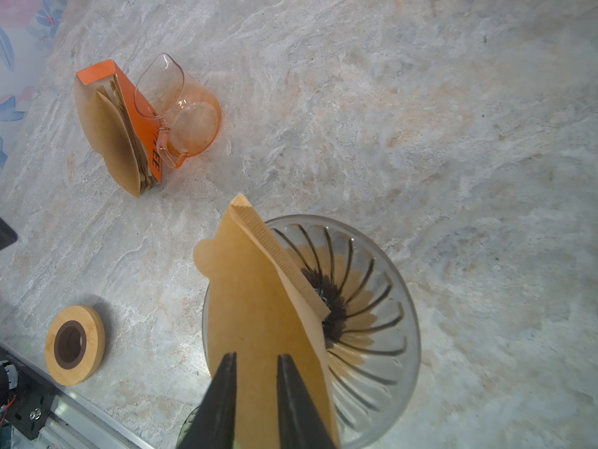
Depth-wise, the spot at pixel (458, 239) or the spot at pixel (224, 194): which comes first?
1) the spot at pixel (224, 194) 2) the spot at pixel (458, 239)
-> 2
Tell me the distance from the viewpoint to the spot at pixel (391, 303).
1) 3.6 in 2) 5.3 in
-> 2
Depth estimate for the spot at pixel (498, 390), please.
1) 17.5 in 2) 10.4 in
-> 2
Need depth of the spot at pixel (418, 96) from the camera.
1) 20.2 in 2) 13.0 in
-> 2
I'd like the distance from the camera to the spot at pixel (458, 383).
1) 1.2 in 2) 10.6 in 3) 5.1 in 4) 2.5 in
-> 2
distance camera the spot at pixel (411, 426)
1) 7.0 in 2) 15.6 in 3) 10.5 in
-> 3
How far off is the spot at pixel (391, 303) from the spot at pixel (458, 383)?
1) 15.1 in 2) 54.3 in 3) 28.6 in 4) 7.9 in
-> 4
